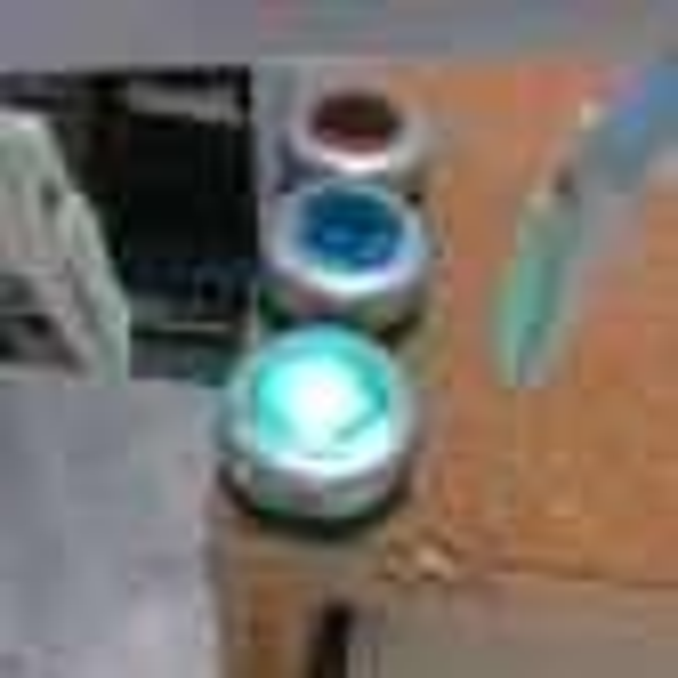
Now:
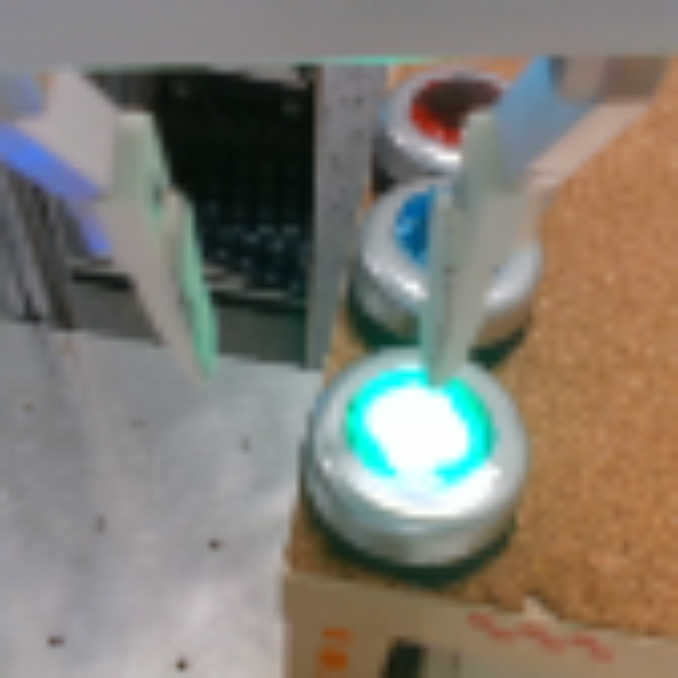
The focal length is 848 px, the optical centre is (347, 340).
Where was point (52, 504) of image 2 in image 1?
[0, 534]
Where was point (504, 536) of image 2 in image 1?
[401, 490]
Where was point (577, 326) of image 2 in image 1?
[469, 310]
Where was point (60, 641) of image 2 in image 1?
[15, 665]
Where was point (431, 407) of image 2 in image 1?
[329, 377]
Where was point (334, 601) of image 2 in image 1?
[253, 562]
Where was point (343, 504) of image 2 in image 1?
[254, 468]
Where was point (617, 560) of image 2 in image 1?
[503, 509]
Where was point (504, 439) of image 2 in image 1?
[393, 401]
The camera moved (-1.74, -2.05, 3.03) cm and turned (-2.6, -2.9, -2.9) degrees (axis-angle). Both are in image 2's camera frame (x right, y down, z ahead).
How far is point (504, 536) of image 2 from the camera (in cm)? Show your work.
In image 1: (401, 490)
Lens distortion: small
With the camera's turn undone = (401, 490) rotated by (2.6, 2.9, 2.9) degrees = (437, 455)
Parallax in y = 455 - 536 = -81 px
Pixels from centre = 455 - 340 = 115 px
Depth = (focal length * move down - pixels from centre * move ahead) / parallax = (848 * (-2.05) - 115 * 3.03) / (-81) = (-1738.4 - 348.45) / (-81) = -2086.85 / (-81) = 25.8 cm
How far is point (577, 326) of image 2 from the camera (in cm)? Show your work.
In image 1: (469, 310)
Lens distortion: small
With the camera's turn undone = (469, 310) rotated by (2.6, 2.9, 2.9) degrees = (516, 278)
Parallax in x = 516 - 577 = -61 px
Pixels from centre = 516 - 347 = 169 px
Depth = (focal length * move right - pixels from centre * move ahead) / parallax = (848 * (-1.74) - 169 * 3.03) / (-61) = (-1475.52 - 512.07) / (-61) = -1987.59 / (-61) = 32.6 cm
